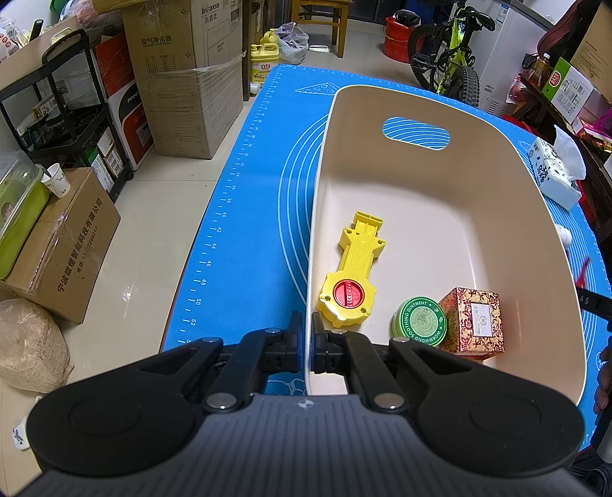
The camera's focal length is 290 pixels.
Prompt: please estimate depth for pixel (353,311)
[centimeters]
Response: approx. 21.7 cm

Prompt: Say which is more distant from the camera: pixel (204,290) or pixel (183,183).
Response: pixel (183,183)

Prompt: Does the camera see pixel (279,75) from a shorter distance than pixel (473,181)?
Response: no

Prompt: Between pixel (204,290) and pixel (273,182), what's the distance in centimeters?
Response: approx. 14.6 cm

